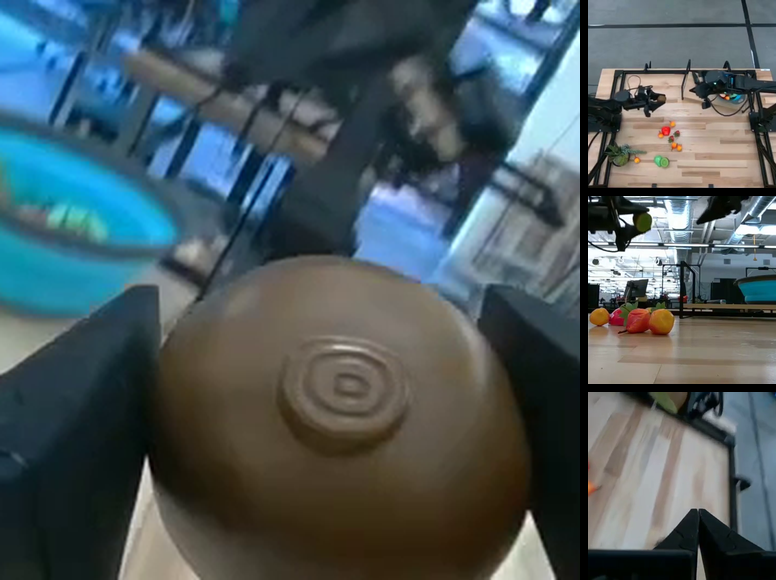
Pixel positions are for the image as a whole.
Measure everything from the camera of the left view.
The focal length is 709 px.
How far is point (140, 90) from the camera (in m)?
1.993
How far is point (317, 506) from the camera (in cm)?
7.7
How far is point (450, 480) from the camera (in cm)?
7.8
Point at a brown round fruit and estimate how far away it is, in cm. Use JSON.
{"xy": [334, 413], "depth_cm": 7.8}
